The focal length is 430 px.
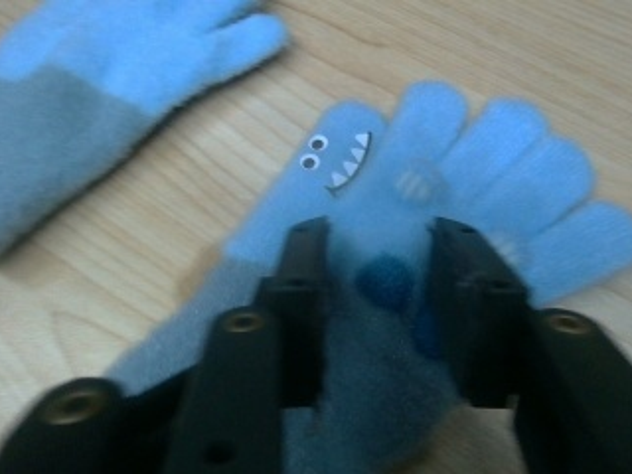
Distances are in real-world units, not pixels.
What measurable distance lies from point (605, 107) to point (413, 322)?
0.100 meters

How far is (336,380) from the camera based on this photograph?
8.7 cm

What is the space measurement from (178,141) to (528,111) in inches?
4.28

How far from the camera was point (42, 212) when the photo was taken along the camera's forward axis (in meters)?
0.118

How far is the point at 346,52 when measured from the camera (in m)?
0.145

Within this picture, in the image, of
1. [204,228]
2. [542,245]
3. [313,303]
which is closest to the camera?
[313,303]

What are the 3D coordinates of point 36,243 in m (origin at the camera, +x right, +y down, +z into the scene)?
(-0.079, 0.002, 0.125)

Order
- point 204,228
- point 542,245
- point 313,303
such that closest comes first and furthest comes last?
point 313,303 < point 542,245 < point 204,228

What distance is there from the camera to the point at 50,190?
11.8 cm

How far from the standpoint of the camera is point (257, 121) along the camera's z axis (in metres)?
0.137

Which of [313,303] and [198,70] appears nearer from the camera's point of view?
[313,303]

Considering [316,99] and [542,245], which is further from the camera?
[316,99]

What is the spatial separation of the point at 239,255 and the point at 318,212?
0.070ft

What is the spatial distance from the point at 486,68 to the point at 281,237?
0.308ft

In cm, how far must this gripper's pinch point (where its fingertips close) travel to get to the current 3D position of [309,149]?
3.7

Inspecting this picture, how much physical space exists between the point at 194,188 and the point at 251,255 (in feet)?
0.130

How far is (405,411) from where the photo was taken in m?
0.084

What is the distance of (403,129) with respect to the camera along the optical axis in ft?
0.370

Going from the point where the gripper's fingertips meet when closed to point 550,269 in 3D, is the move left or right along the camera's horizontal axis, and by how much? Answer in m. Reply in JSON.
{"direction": "right", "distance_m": 0.038}

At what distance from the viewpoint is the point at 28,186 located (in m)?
0.116

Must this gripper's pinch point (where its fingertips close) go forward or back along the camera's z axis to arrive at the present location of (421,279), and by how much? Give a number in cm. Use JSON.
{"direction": "back", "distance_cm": 1.8}

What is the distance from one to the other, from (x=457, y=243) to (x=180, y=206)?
81mm

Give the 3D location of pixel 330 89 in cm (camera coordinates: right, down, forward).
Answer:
(0.5, -4.8, 14.0)

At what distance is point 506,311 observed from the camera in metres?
0.069

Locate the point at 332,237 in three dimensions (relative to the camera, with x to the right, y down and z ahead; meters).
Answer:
(0.004, 0.000, 0.099)

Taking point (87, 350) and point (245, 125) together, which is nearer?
point (87, 350)

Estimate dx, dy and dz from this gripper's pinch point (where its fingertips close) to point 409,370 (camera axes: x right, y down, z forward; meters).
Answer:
(0.005, 0.019, -0.025)
